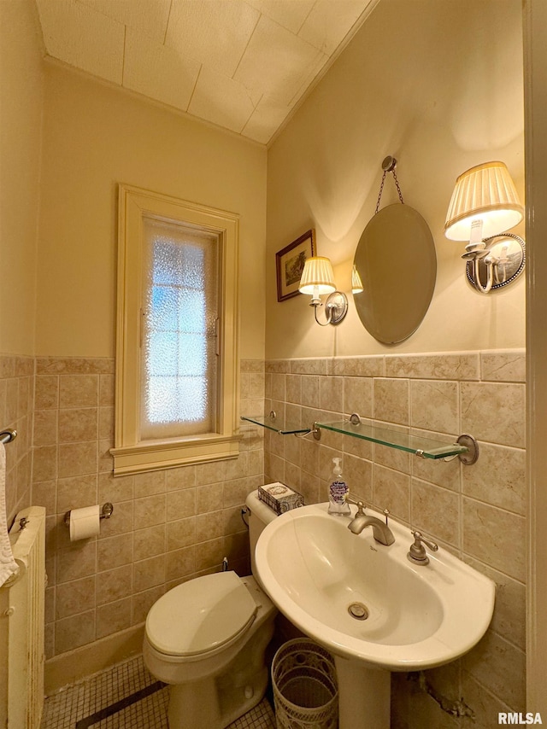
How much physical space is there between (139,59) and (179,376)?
1.43m

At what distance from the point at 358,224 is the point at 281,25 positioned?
828 mm

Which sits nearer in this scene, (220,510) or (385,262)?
(385,262)

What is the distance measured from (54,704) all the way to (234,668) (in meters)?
0.77

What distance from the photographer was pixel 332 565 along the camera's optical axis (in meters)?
0.95

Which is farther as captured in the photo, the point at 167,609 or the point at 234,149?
the point at 234,149

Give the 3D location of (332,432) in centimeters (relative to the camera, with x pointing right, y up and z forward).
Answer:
(25, -28, 118)

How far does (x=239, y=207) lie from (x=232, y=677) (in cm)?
225

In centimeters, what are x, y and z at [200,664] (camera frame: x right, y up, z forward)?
(-24, -100, 95)

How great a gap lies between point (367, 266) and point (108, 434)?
134 centimetres

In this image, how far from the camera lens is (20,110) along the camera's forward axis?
941 mm

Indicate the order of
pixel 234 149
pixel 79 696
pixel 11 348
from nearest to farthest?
1. pixel 11 348
2. pixel 79 696
3. pixel 234 149

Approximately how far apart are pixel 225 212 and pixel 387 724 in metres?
2.10

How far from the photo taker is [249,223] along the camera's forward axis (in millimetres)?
1711

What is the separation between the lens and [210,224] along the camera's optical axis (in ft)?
5.19

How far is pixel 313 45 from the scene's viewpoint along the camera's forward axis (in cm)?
118

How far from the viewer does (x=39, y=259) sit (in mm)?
1220

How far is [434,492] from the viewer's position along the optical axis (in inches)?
32.0

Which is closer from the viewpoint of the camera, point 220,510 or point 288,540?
point 288,540

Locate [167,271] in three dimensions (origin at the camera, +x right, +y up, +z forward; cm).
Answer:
(-57, 50, 154)

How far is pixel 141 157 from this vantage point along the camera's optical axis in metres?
1.43

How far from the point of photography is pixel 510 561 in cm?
66

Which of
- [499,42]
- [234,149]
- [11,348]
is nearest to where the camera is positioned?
[499,42]
